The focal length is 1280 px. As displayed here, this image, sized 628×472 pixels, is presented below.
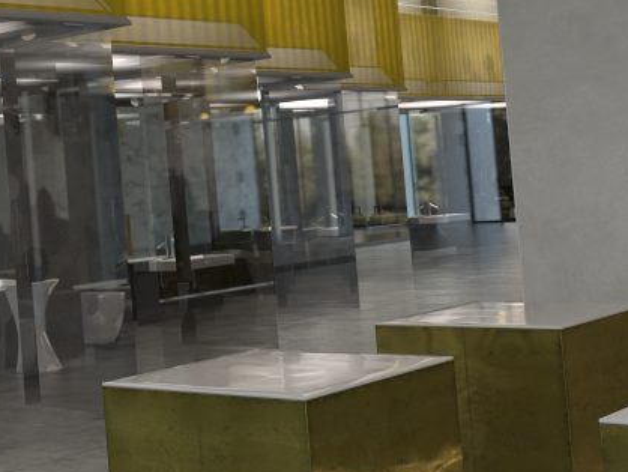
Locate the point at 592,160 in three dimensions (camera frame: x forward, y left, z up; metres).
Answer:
(12.11, -2.24, 0.67)

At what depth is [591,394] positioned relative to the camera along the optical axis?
941 centimetres

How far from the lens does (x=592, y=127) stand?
39.7ft

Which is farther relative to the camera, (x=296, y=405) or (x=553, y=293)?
(x=553, y=293)

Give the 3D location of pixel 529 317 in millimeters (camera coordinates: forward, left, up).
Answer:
(9668, -1378, -544)

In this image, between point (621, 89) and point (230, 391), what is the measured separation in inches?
247

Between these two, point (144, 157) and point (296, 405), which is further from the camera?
point (144, 157)

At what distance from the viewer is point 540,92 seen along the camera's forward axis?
12.3 m

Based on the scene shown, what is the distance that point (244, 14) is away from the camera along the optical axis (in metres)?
17.3

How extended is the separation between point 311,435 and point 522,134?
638 cm

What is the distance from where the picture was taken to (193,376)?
24.0ft

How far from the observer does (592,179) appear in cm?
1213

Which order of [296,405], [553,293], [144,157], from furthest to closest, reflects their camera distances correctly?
[144,157] → [553,293] → [296,405]

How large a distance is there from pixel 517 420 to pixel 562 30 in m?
4.21

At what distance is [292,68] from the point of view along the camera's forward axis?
2114 cm

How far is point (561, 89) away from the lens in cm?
1219

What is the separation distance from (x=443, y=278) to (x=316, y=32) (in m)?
8.03

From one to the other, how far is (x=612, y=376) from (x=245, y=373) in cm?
327

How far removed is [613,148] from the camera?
39.4ft

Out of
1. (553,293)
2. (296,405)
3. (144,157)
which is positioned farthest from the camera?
(144,157)

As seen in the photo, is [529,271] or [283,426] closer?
[283,426]

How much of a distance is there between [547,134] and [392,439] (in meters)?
5.66

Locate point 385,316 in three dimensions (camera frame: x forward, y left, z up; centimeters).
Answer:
(2133, -100, -123)
